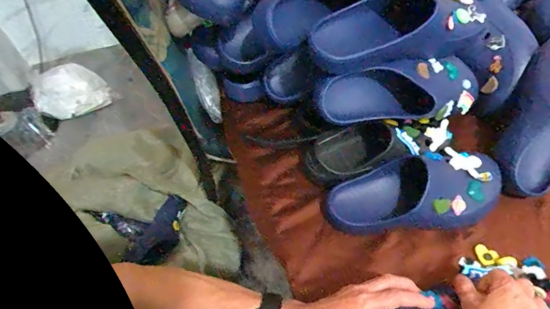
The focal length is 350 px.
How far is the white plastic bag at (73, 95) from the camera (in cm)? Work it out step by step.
Edge pixels: (35, 108), (105, 81)
True span ≈ 32.2 cm
Span in the image = √((105 - 35)² + (108 - 81)²) = 75 px
Distance = focal length · true span / span in the image = 350 · 32.2 / 75 = 150.3 cm
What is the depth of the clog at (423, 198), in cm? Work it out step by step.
Edge pixels: (324, 199), (501, 188)
True span ≈ 27.1 cm
Span in the image = √((501 - 324)² + (199 - 188)²) = 177 px
Distance = focal length · true span / span in the image = 350 · 27.1 / 177 = 53.6 cm
